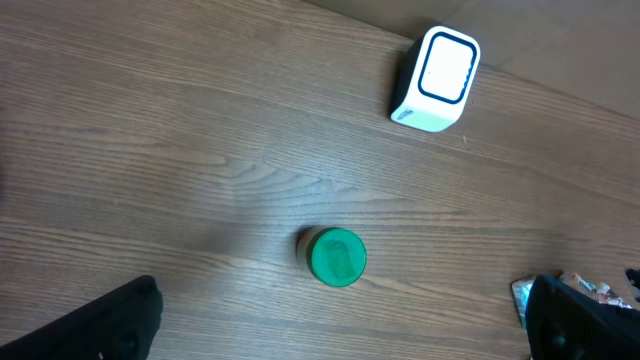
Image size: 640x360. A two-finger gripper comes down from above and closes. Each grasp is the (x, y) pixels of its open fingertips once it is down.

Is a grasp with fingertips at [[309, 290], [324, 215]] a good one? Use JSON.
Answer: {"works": true}

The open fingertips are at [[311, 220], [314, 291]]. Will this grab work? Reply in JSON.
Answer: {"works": true}

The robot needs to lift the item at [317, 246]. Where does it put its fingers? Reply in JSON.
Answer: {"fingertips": [[319, 289], [343, 221]]}

